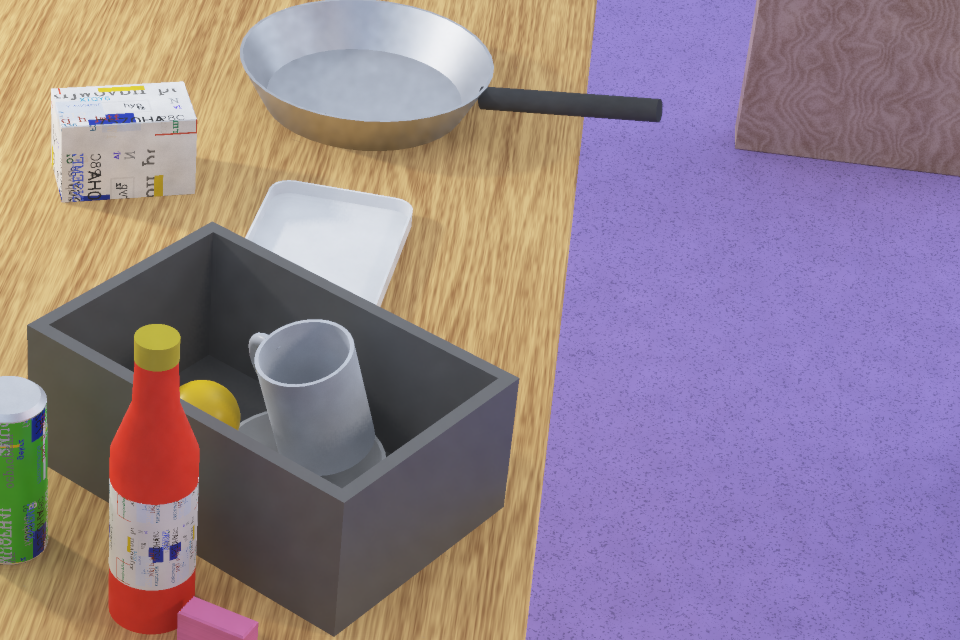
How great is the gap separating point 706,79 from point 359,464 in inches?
86.74

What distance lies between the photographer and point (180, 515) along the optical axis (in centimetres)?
168.9

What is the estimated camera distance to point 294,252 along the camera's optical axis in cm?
215.0

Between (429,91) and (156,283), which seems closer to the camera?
(156,283)

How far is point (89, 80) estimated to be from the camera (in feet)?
7.774

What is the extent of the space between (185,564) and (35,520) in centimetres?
12.5

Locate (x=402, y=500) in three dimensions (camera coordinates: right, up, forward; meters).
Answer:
(-0.054, -0.126, 1.753)

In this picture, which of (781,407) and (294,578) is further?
(781,407)

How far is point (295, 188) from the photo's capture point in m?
2.226

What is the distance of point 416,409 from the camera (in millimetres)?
1890

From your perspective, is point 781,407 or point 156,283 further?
point 781,407

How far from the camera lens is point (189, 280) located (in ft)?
6.396

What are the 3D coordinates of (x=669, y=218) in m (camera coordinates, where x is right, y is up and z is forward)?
(0.275, 0.147, 3.633)

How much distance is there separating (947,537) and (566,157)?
3.227 feet

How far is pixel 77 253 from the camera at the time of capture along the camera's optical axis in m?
2.124

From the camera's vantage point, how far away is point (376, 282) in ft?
6.965

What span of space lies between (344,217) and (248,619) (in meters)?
0.572
